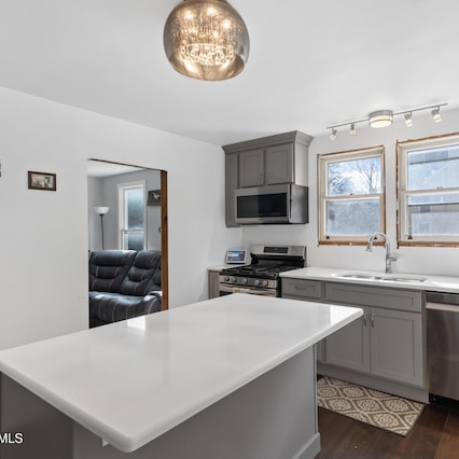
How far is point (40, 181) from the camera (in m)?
2.561
